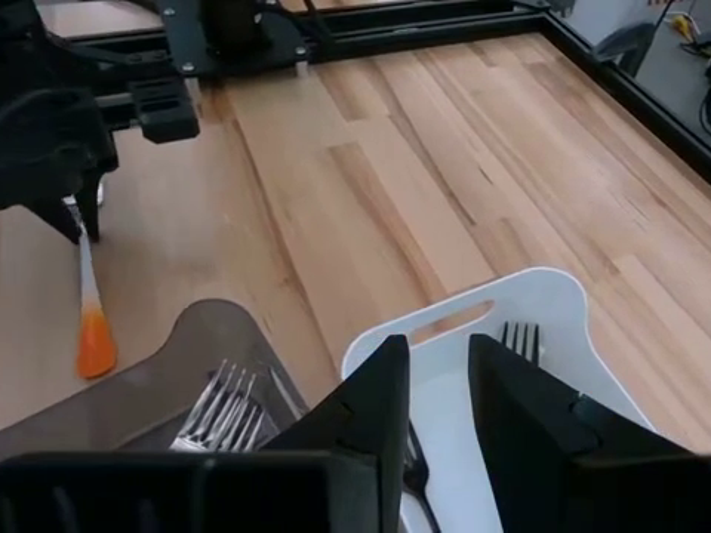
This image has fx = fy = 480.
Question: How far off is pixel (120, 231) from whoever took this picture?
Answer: Depth: 36.9 centimetres.

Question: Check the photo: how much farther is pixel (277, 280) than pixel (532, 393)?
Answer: Pixel (277, 280) is 27.1 centimetres farther back.

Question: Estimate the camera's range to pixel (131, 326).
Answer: Around 32.1 centimetres.

